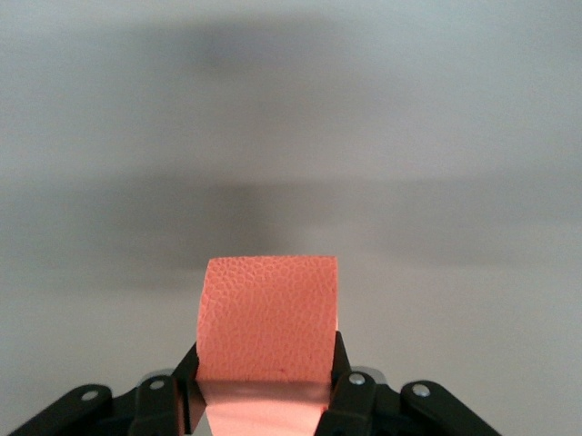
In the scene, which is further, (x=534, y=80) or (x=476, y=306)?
(x=476, y=306)

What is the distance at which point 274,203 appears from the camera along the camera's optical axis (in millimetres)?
266

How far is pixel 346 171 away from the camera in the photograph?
0.258 m

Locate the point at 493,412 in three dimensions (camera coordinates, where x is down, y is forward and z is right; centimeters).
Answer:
(17.1, 30.8, 17.7)

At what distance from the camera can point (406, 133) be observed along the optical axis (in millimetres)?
251

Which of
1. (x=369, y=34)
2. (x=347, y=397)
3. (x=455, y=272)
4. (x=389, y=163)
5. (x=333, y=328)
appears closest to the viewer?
(x=347, y=397)

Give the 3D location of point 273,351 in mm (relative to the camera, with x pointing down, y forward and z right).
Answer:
(49, 131, -7)

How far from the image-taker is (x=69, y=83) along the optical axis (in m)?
0.253

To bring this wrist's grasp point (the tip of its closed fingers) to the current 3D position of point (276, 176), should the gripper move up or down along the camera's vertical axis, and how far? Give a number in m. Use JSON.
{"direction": "up", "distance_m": 0.091}

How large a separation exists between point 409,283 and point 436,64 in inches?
6.37

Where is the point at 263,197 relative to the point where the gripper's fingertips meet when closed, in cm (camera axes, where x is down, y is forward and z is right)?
(-7.6, 10.1, -1.2)

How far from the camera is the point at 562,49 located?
21.9cm

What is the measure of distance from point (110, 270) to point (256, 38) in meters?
0.213

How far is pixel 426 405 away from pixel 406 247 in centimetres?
18.3

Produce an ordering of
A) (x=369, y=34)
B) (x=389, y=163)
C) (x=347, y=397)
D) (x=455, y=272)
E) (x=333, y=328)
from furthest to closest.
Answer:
(x=455, y=272) → (x=389, y=163) → (x=369, y=34) → (x=333, y=328) → (x=347, y=397)

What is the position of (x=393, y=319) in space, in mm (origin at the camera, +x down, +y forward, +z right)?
(83, 290, 83)

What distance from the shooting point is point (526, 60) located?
0.734 feet

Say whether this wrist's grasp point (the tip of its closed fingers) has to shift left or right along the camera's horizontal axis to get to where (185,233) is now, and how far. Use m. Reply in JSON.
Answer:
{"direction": "left", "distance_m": 0.075}

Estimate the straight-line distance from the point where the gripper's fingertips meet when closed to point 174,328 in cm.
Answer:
17.0

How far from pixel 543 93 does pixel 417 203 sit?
10.8 cm

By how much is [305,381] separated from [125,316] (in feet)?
0.762

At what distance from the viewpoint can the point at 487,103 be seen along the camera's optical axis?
0.238 metres

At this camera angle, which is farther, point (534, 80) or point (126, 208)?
point (126, 208)

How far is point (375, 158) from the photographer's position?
25.7 cm

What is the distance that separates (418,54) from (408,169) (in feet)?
0.252

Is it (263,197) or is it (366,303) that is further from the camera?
(366,303)

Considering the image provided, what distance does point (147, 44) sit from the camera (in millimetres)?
238
